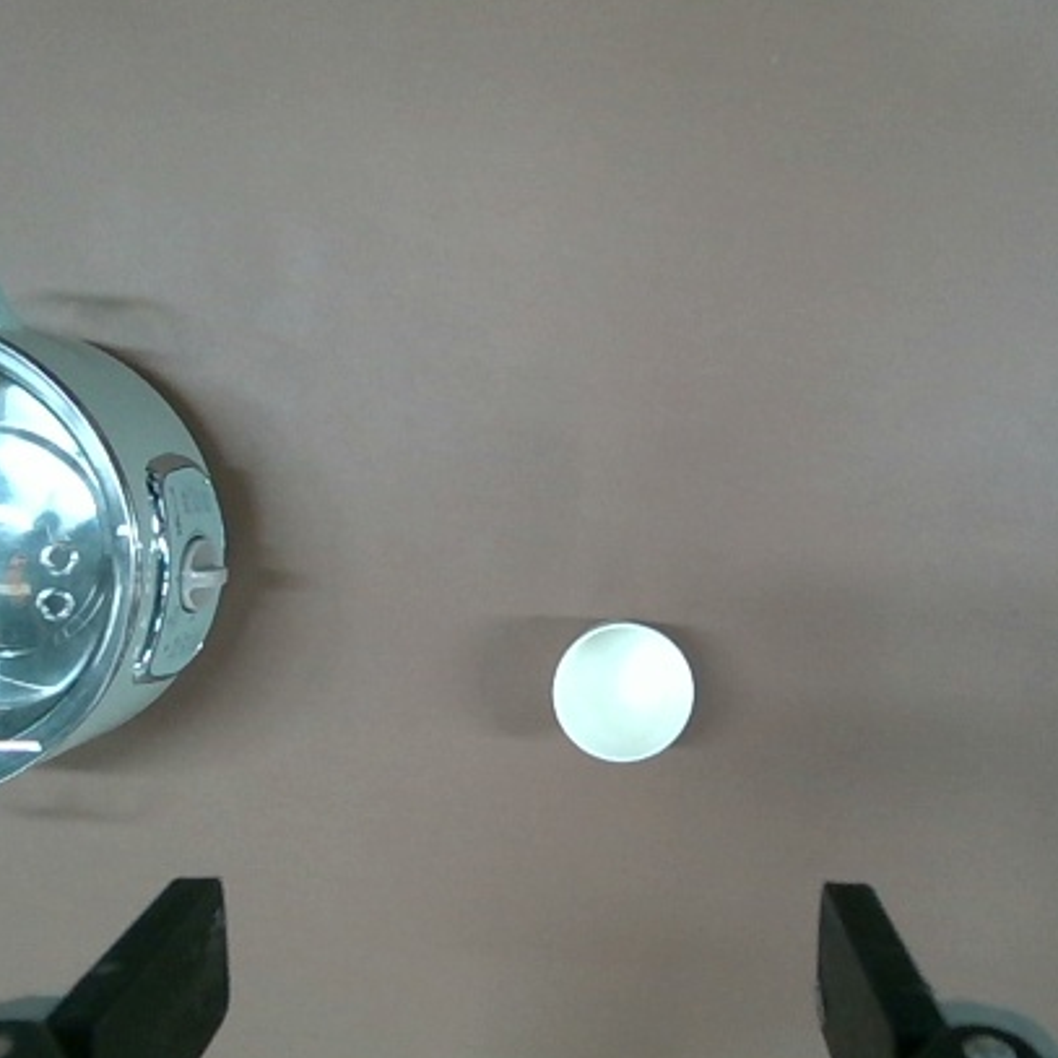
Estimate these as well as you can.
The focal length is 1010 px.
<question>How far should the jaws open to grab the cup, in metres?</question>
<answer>0.077</answer>
